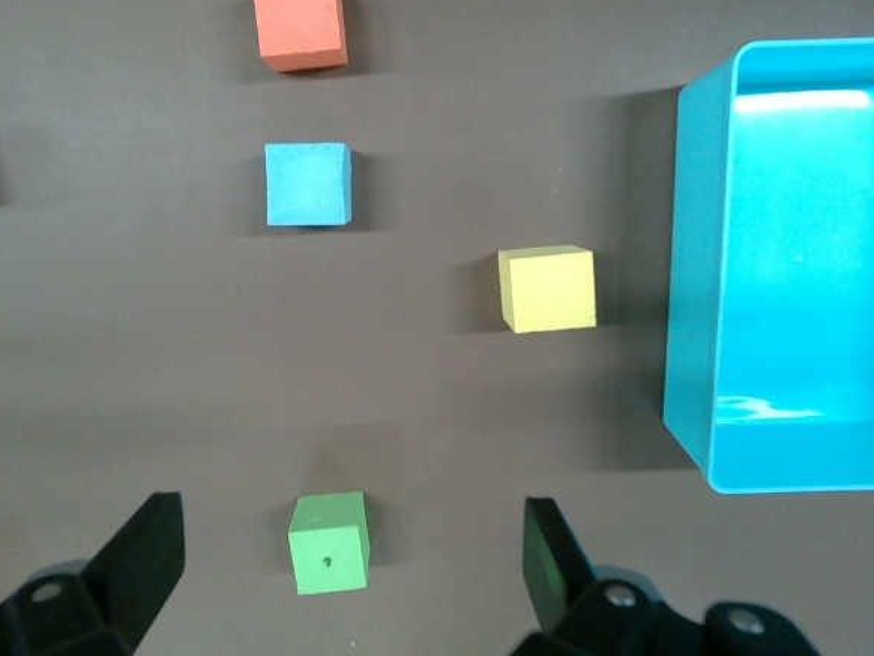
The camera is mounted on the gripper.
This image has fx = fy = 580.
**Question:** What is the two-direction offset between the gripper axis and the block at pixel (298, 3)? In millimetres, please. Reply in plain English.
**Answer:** 58 mm to the left and 242 mm up to line up with the block at pixel (298, 3).

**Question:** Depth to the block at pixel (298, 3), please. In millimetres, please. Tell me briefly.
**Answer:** Depth: 418 mm.

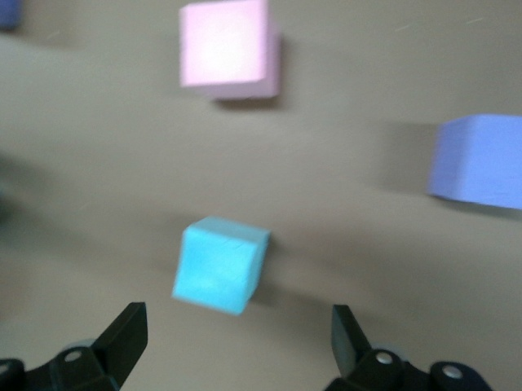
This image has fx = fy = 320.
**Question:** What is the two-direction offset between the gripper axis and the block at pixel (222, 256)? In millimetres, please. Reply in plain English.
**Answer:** 21 mm to the left and 1 mm up to line up with the block at pixel (222, 256).

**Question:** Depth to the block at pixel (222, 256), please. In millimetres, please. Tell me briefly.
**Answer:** Depth: 254 mm.

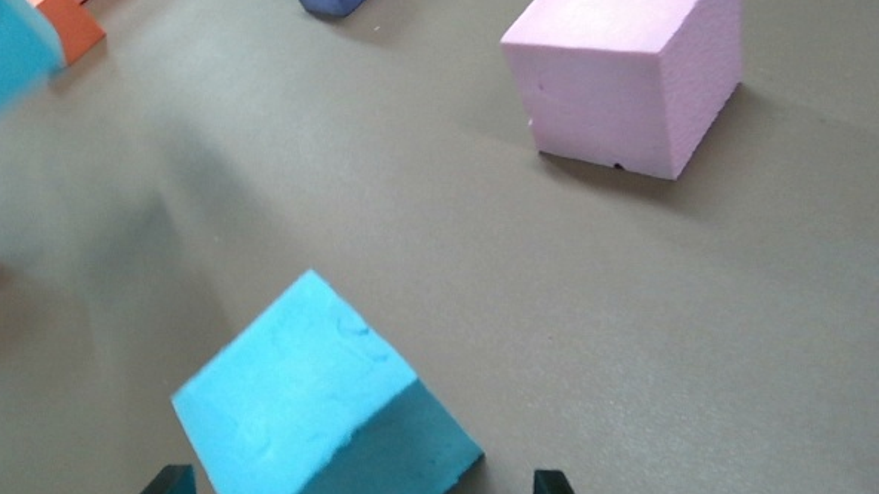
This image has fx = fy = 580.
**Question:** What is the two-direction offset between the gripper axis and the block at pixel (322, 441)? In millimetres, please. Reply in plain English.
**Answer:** 11 mm to the left and 17 mm up to line up with the block at pixel (322, 441).

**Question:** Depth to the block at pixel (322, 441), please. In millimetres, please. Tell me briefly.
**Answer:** Depth: 149 mm.

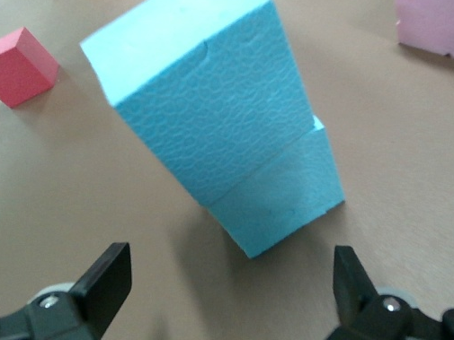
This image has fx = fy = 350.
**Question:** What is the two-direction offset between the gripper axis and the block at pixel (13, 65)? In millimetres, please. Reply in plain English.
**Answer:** 265 mm to the left and 101 mm up to line up with the block at pixel (13, 65).

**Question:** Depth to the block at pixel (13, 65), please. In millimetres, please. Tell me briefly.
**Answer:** Depth: 392 mm.

